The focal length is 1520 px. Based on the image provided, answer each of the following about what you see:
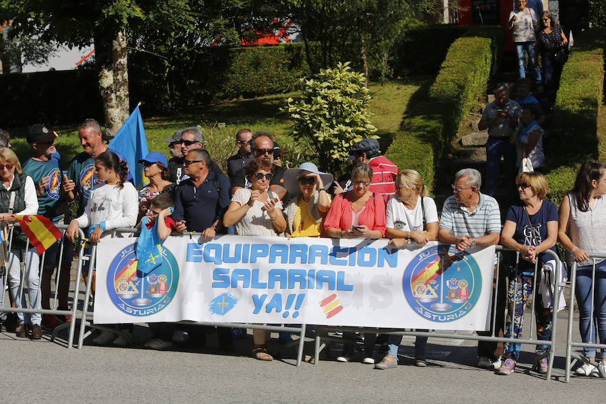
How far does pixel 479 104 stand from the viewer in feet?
107

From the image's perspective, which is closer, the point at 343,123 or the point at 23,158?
the point at 343,123

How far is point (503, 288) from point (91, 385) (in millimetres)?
4009

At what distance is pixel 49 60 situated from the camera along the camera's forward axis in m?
74.1

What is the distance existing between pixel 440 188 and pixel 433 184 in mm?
1349

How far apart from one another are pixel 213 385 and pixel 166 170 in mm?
3948

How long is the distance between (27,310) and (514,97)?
17.9 m

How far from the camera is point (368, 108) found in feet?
130

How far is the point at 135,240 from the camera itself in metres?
14.5

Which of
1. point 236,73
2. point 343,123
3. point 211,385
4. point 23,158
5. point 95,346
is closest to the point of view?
point 211,385

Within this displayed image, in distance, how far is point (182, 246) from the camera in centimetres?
1436

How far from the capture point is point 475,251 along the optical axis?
13.7 metres

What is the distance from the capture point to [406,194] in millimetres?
13633

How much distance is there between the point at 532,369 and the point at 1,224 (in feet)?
18.0

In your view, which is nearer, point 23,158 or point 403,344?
point 403,344

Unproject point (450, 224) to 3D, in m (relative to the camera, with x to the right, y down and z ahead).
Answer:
(1.33, 0.20, 13.73)

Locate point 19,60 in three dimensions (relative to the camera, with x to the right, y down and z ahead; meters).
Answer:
(-11.94, -5.98, 64.19)

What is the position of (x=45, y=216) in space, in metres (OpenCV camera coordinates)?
(-2.74, 0.15, 16.17)

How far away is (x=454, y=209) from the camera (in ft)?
45.2

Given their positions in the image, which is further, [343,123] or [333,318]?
[343,123]

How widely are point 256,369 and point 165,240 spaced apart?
174cm

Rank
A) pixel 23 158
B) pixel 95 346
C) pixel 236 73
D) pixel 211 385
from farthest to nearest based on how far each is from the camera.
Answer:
pixel 236 73, pixel 23 158, pixel 95 346, pixel 211 385

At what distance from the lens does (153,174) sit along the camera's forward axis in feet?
50.9
